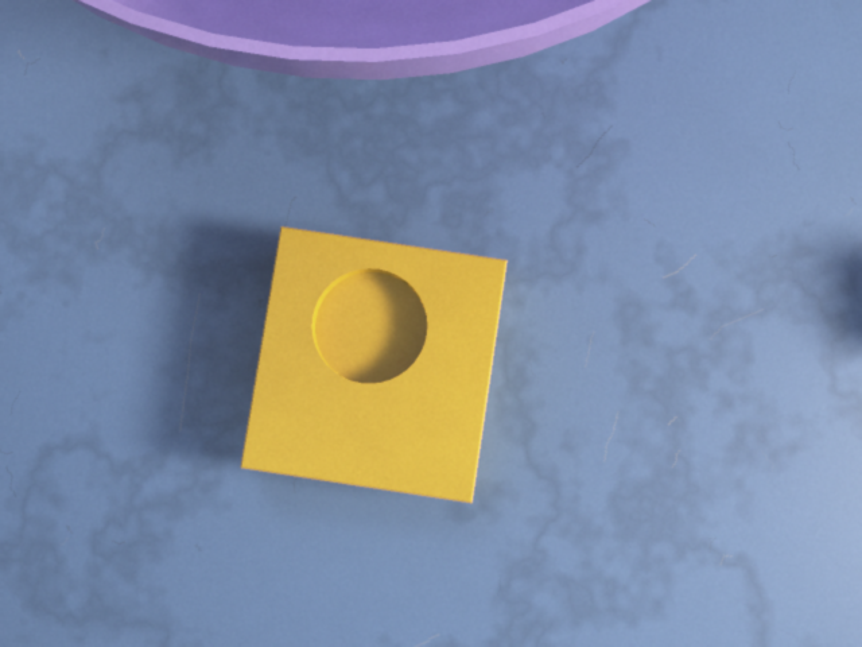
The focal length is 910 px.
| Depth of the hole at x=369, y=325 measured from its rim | 0.7 centimeters |
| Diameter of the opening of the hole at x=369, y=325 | 3.2 centimeters |
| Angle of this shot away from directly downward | 5 deg |
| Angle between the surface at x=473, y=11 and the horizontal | 53 deg |
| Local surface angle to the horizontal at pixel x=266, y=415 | 0 deg |
